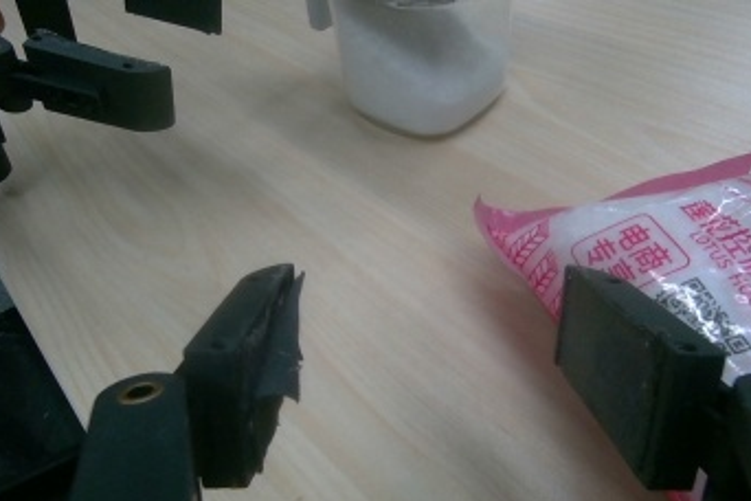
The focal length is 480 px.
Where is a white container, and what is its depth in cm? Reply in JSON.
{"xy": [424, 49], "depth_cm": 20.7}
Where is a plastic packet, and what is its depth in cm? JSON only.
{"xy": [725, 236], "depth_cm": 12.4}
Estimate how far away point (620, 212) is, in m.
0.144
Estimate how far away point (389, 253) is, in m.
0.194
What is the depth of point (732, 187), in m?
0.137
